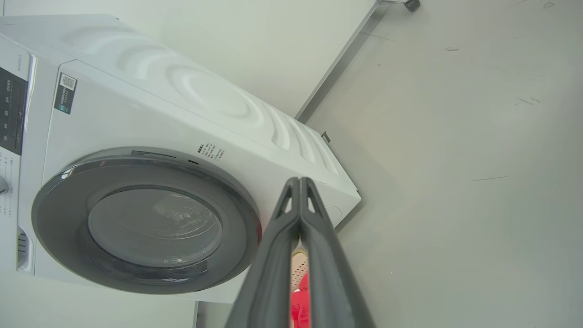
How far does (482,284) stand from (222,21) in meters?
1.060

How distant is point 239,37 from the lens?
855mm

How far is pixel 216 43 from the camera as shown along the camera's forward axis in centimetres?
85.3

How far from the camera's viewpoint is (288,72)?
958 mm

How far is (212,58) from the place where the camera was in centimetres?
87.9

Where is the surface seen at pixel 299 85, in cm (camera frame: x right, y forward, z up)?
(3.7, 99.7, 43.1)

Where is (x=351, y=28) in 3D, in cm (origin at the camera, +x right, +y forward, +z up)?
(24.9, 90.0, 62.8)

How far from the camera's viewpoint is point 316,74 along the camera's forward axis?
38.67 inches

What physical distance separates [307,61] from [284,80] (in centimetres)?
12.5

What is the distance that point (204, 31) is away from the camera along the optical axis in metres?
0.823

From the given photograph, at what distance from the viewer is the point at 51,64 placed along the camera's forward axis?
28.8 cm

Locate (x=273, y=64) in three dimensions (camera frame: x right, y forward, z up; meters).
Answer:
(-0.074, 0.927, 0.493)

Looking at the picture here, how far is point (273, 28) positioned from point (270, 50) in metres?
0.078

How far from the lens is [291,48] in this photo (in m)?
0.905

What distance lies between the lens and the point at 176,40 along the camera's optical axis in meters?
0.820

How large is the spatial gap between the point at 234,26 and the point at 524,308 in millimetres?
1082
